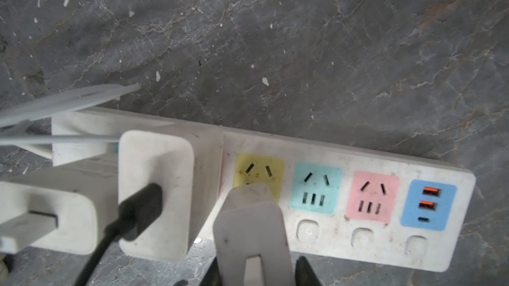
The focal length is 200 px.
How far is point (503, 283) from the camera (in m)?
0.20
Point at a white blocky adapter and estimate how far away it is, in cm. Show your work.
Position in the image: (53, 206)
Endpoints: (51, 249), (52, 167)
Apparent span = √((52 − 51)² + (249 − 167)²) = 82 px
Real span ≈ 3.4 cm
Depth = focal length × real span / apparent span = 200 × 3.4 / 82 = 8.3 cm
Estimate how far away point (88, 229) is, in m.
0.08
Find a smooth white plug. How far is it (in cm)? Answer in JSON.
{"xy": [25, 226], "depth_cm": 7.5}
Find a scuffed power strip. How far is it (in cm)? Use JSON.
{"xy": [372, 206], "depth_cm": 14.9}
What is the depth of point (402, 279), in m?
0.19
